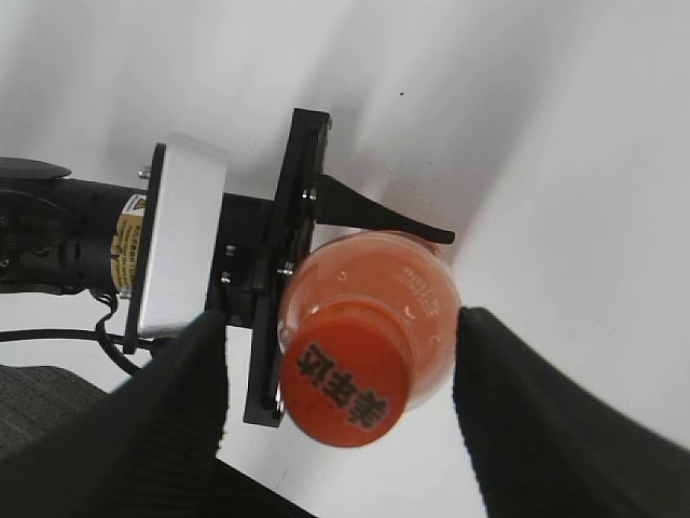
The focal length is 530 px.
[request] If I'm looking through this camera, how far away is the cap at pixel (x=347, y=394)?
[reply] 11.3 cm
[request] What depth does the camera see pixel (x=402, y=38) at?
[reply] 34.3 cm
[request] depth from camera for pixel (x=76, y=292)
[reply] 27.4 cm
